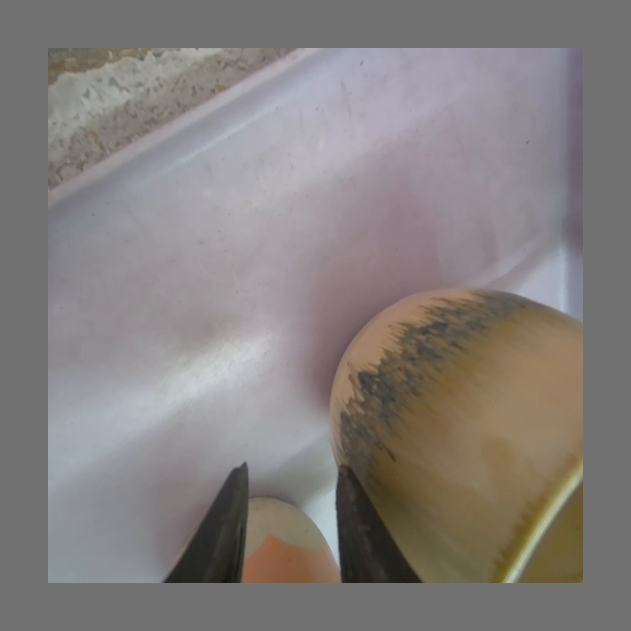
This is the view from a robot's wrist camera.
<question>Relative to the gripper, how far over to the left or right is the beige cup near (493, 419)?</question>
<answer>Right by 2.0 in</answer>
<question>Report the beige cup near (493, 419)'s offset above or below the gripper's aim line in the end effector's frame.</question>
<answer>Up by 1.3 in</answer>
